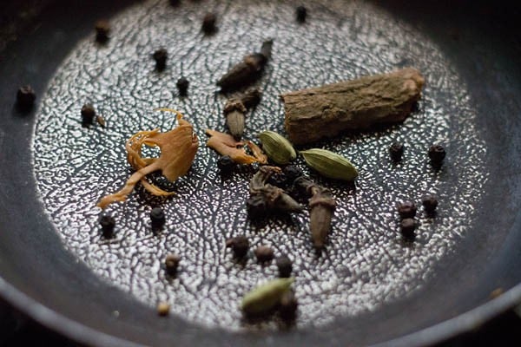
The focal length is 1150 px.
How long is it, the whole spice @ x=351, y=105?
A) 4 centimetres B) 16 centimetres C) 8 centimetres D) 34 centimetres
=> A) 4 centimetres
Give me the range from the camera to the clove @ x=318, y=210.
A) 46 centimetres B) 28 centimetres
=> B) 28 centimetres
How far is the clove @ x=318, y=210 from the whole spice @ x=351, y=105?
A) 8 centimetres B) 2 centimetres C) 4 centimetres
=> C) 4 centimetres
